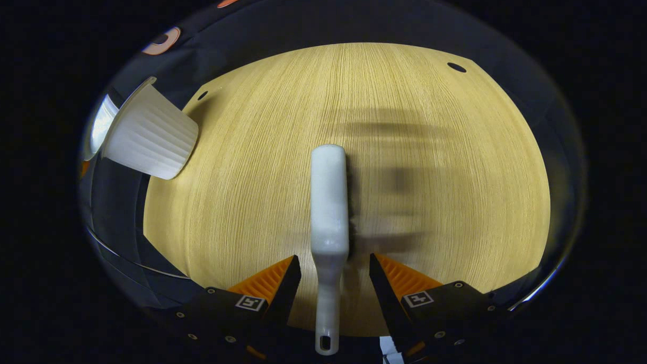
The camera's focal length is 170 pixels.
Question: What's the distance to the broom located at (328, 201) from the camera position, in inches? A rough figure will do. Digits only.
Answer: 6

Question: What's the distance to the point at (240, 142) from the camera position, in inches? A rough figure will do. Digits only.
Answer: 10

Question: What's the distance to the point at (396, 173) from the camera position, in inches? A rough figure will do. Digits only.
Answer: 7

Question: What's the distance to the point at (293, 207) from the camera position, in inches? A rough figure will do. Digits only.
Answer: 8

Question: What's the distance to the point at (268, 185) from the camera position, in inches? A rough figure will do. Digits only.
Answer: 8

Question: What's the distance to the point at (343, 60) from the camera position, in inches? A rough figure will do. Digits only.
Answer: 12

